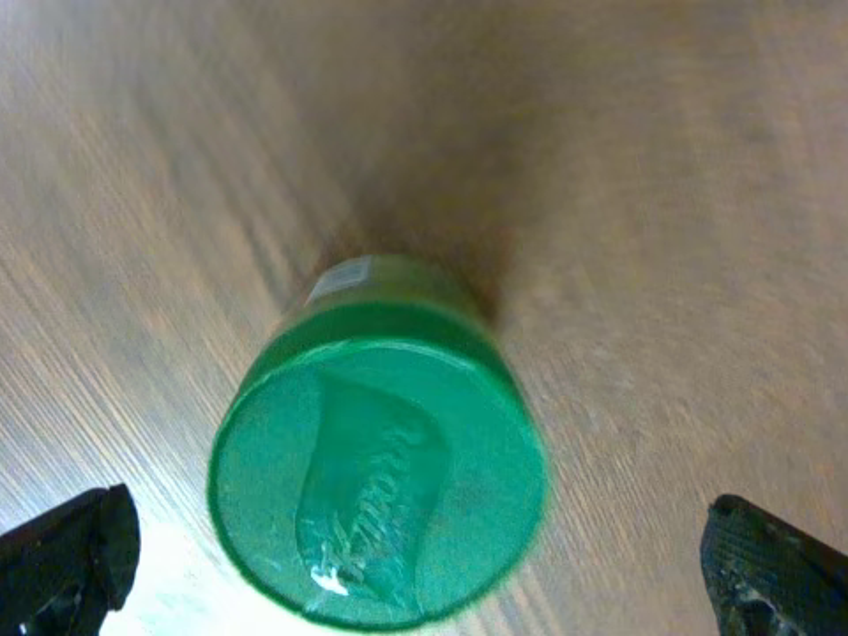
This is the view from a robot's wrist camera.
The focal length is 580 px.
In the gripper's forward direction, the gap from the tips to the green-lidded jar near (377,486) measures 13 mm.
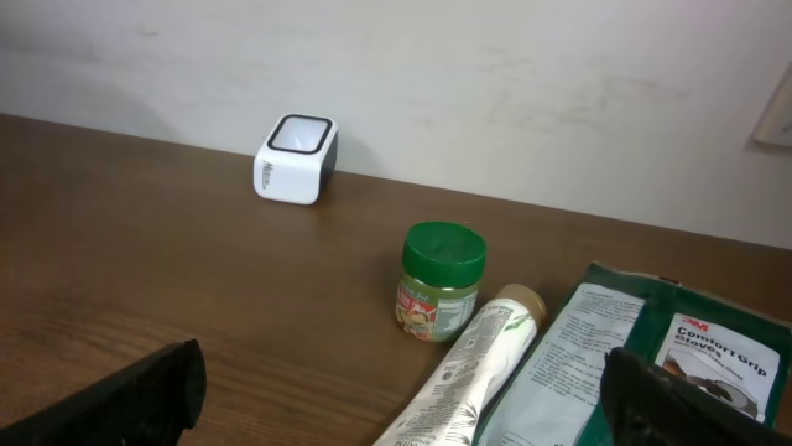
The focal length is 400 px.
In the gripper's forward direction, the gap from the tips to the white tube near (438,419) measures 96 mm.
